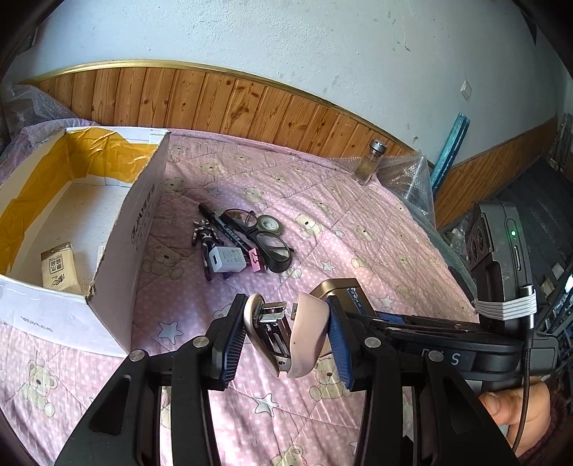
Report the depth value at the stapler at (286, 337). Depth: 10.5 centimeters.
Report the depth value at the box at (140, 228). Depth: 21.7 centimeters.
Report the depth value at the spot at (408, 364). Depth: 6.4 centimeters.
